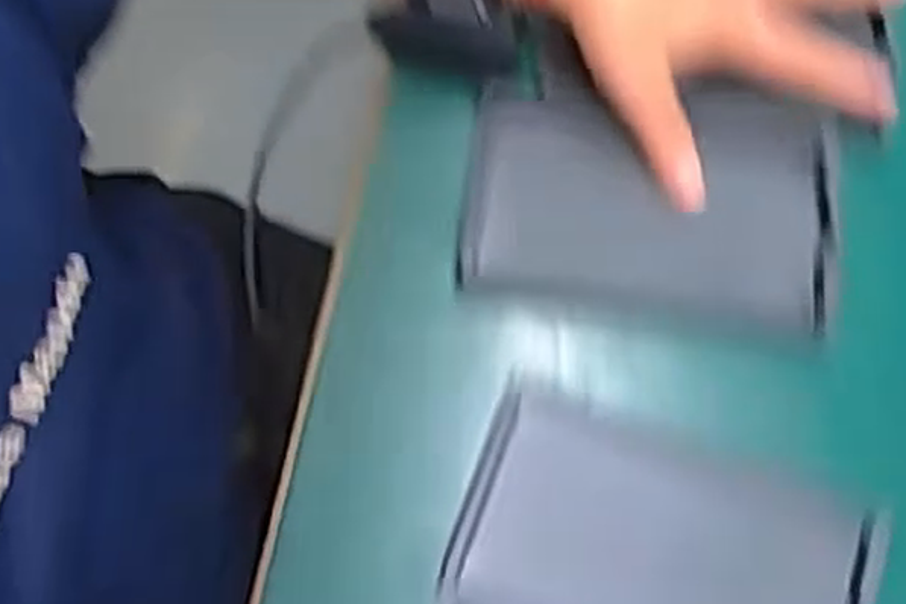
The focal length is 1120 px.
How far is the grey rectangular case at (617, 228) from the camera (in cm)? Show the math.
Edge pixels: (467, 184), (833, 231)
Physical size ~ 16.4 cm
Apparent size = sqrt((833 - 467)**2 + (231 - 184)**2) = 369 px
Depth = focal length * physical size / apparent size = 1120 * 16.4 / 369 = 49.8 cm
